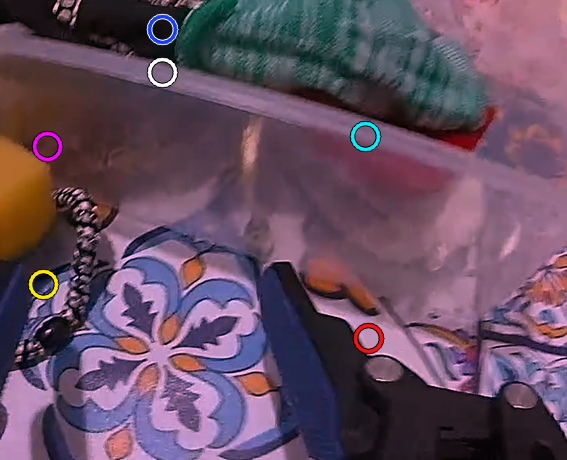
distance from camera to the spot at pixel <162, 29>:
0.134 meters
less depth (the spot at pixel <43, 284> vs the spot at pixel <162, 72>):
the spot at pixel <162, 72>
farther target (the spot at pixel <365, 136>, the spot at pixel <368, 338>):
the spot at pixel <368, 338>
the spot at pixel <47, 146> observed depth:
0.150 meters
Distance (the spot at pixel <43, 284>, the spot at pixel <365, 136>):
0.116 meters
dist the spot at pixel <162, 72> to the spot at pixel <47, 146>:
0.065 meters
